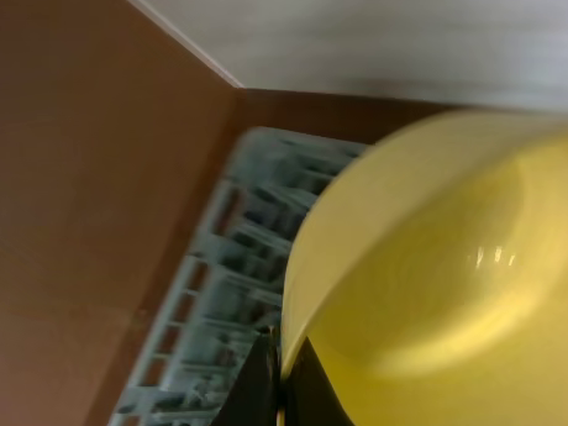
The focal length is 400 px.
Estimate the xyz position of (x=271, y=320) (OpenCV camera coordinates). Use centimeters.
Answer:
(-1.5, 12.4, 46.6)

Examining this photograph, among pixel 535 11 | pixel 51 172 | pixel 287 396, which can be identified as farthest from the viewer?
pixel 51 172

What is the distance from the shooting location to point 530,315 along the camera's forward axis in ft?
0.486

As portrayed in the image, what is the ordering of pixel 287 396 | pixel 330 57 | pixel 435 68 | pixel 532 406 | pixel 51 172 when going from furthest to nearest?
pixel 51 172 → pixel 330 57 → pixel 435 68 → pixel 532 406 → pixel 287 396

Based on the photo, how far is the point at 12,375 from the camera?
53.3cm

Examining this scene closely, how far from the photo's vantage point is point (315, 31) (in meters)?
0.427

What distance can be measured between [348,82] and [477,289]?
15.85 inches

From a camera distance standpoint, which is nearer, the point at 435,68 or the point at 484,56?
the point at 484,56

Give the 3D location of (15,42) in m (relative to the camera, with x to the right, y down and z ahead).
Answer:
(-0.309, -0.196, 0.458)

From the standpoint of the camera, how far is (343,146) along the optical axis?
0.386m

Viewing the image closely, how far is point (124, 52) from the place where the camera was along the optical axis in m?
0.544

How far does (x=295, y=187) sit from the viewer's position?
499 millimetres

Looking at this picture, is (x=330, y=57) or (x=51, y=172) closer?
(x=330, y=57)

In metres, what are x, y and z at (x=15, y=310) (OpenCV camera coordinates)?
(-0.349, 0.127, 0.519)

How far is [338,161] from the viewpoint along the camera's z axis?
41.9 centimetres

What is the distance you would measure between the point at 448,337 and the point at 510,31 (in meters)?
0.263

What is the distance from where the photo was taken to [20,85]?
0.470 m

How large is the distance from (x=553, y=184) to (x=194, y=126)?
0.578 meters

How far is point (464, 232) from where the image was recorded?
145mm

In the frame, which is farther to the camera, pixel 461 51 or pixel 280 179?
pixel 280 179

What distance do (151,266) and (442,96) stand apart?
1.596 feet

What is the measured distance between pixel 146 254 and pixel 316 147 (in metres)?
0.358

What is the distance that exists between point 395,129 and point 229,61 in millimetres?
286
